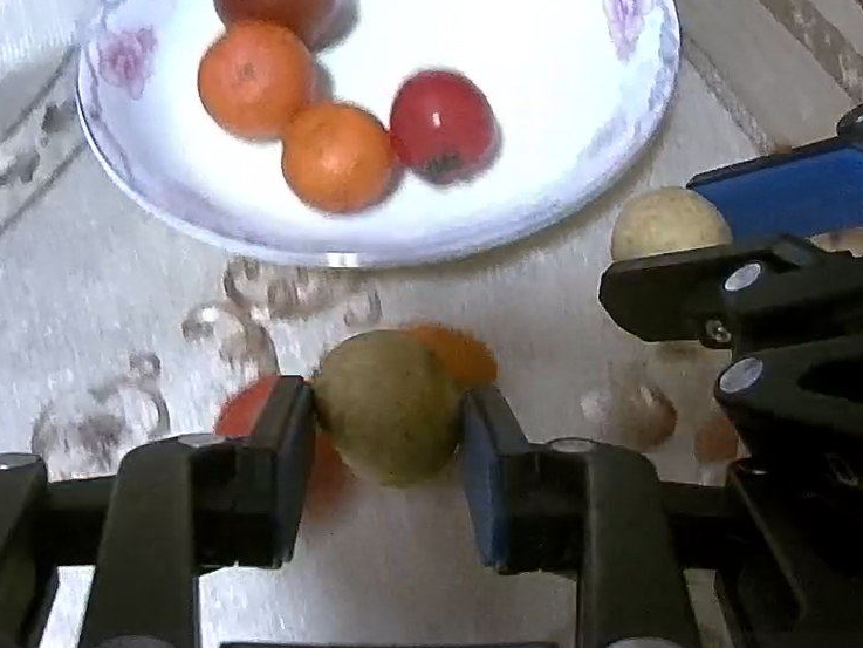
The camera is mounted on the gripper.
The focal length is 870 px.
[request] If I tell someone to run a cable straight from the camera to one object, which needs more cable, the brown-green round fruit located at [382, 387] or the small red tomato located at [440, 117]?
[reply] The small red tomato.
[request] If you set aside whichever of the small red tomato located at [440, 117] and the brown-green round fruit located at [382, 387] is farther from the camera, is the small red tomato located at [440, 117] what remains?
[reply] No.
